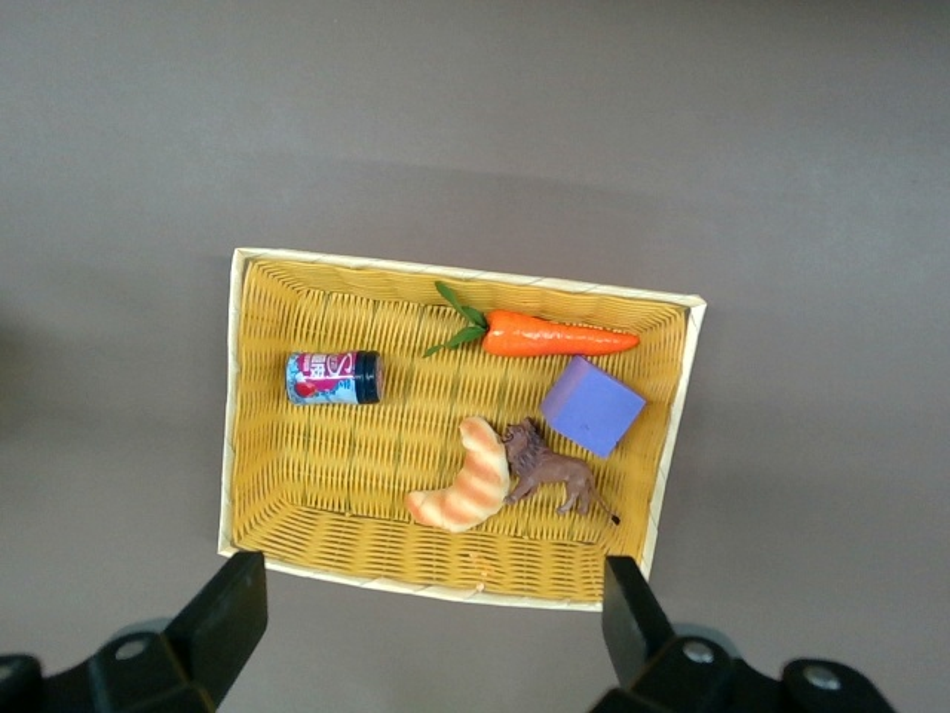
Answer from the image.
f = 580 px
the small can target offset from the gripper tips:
98 millimeters left, 5 millimeters up, 334 millimeters forward
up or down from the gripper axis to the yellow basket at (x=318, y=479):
down
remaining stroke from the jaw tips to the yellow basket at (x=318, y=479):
388 millimeters
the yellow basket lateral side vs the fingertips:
left
